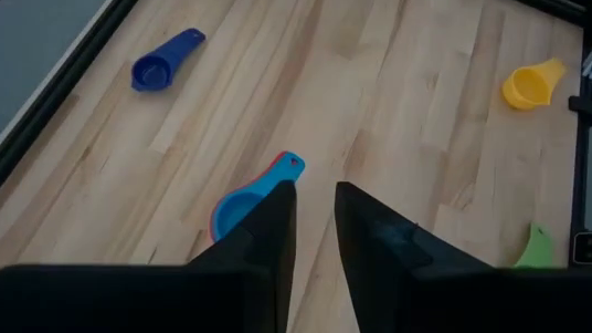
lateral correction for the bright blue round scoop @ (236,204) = left
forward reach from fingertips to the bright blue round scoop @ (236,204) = 262 mm
